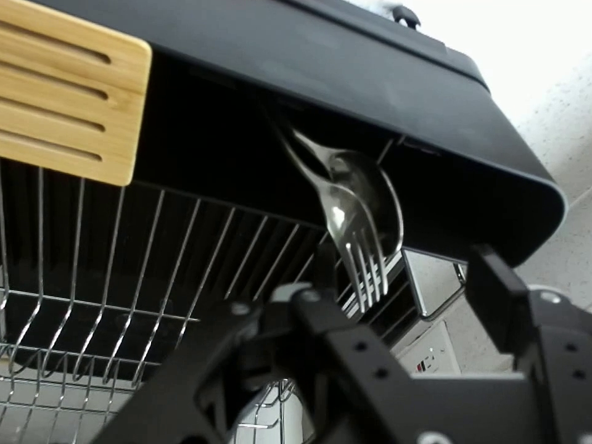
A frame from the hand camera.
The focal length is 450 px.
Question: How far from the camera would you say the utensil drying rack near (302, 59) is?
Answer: 18.8 centimeters, roughly.

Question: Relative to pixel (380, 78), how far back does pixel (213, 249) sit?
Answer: I'd say 16.1 centimeters.

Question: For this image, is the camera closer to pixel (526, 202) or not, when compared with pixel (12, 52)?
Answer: No

